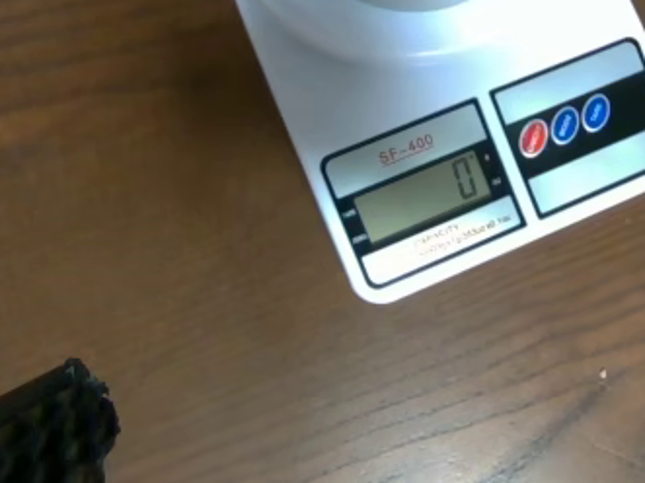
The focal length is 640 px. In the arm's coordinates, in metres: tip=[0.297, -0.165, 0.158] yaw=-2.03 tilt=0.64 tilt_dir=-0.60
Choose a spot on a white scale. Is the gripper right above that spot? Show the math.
White scale: at (478, 115)
Going straight down, the gripper lands at: (368, 340)
Offset right in the picture ≈ 0.041 m
Offset up in the picture ≈ 0.088 m
Picture right, in the arm's axes = (cos(yaw), sin(yaw)) = (cos(-2.03), sin(-2.03)) = (-0.443, -0.896)
Picture up, in the arm's axes = (-sin(yaw), cos(yaw)) = (0.896, -0.443)
Move = offset right · picture right + offset up · picture up = 0.041 · (-0.443, -0.896) + 0.088 · (0.896, -0.443) = (0.061, -0.076) m
Target = tip + move = (0.297, -0.165) + (0.061, -0.076) = (0.358, -0.241) m
Distance to move = √(0.061² + (-0.076)²) = 0.097 m
Lined up (within 0.02 m)? 0.097 ≥ 0.02, so no
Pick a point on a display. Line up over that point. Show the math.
Display: at (449, 185)
Going straight down, the gripper lands at: (368, 340)
Offset right in the picture ≈ 0.029 m
Offset up in the picture ≈ 0.060 m
Picture right, in the arm's axes = (cos(yaw), sin(yaw)) = (cos(-2.03), sin(-2.03)) = (-0.443, -0.896)
Picture up, in the arm's axes = (-sin(yaw), cos(yaw)) = (0.896, -0.443)
Move = offset right · picture right + offset up · picture up = 0.029 · (-0.443, -0.896) + 0.060 · (0.896, -0.443) = (0.041, -0.053) m
Target = tip + move = (0.297, -0.165) + (0.041, -0.053) = (0.338, -0.218) m
Distance to move = √(0.041² + (-0.053)²) = 0.067 m
Lined up already (within 0.02 m)? 0.067 ≥ 0.02, so no
